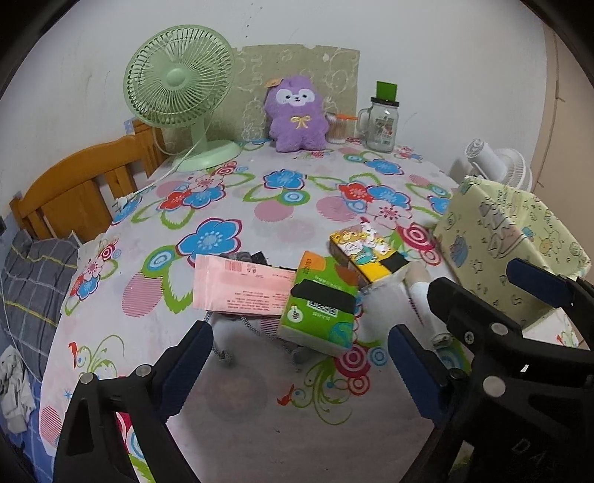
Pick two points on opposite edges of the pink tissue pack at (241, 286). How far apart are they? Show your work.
Actual size ≈ 3.8 cm
Opposite edges: (237, 313), (246, 262)
Size in the image = √((246 − 237)² + (313 − 262)²) = 52 px
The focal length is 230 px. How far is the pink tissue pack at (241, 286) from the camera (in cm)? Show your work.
Distance from the camera = focal length × actual size ÷ size in the image = 230 × 3.8 ÷ 52 = 16.8 cm
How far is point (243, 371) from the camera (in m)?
0.155
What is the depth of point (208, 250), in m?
0.249
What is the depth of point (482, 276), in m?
0.168
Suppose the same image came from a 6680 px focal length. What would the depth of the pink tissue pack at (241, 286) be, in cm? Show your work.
Distance from the camera = focal length × actual size ÷ size in the image = 6680 × 3.8 ÷ 52 = 488.2 cm
